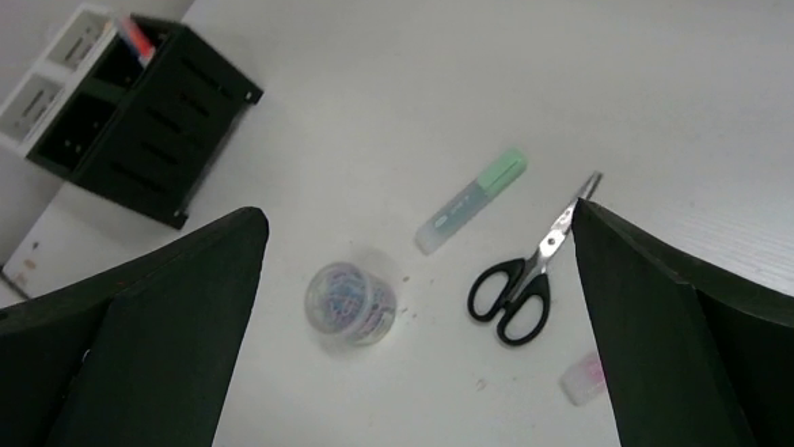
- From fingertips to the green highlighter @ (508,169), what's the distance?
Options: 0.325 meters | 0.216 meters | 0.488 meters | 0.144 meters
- 0.325 meters
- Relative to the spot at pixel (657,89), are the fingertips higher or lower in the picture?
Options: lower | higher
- lower
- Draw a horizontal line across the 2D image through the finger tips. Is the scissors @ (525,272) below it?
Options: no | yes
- yes
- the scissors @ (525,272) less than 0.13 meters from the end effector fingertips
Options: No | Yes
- No
